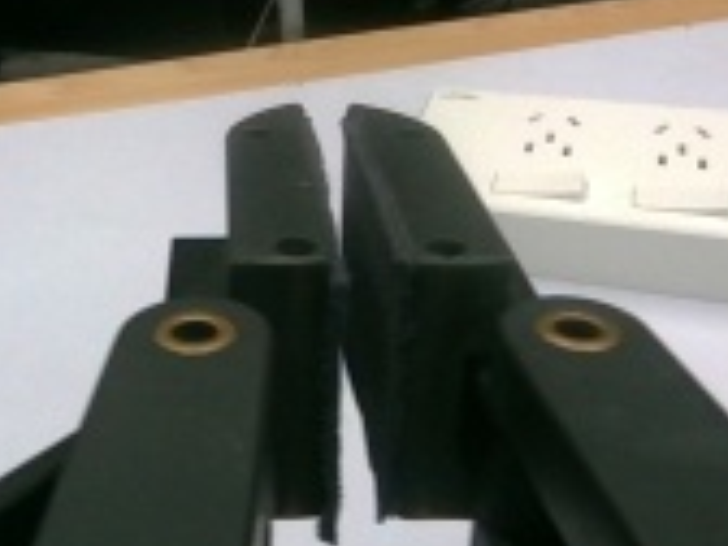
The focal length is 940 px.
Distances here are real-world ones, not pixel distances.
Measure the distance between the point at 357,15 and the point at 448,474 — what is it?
2.014 meters

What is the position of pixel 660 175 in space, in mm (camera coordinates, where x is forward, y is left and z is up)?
(324, -98, 33)

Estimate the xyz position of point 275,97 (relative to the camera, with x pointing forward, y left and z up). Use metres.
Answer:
(0.439, 0.043, 0.083)

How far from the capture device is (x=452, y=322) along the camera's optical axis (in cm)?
8.5

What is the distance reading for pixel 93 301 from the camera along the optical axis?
309 mm

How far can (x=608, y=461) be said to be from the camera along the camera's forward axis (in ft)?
0.207

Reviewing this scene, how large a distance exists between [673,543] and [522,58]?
0.428m

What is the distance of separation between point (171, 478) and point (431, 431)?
0.110 ft

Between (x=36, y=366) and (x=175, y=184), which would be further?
(x=175, y=184)

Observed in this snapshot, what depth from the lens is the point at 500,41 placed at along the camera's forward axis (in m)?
0.521

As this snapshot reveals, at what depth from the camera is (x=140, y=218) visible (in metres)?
0.352

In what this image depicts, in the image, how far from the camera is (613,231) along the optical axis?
0.998 feet

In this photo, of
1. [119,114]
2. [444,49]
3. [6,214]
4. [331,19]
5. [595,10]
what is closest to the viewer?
[6,214]

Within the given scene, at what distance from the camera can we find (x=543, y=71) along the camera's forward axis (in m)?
0.453

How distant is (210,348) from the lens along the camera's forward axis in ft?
0.246

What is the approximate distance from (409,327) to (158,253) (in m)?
0.261

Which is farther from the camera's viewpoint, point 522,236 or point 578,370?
point 522,236

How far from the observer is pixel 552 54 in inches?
18.45

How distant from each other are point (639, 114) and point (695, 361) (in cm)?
11.3

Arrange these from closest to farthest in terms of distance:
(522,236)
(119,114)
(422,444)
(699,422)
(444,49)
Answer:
(699,422), (422,444), (522,236), (119,114), (444,49)

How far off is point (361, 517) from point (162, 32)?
1.854m

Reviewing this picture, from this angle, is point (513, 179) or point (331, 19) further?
point (331, 19)

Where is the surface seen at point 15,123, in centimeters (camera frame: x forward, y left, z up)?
(42.4, 16.4, 7.0)
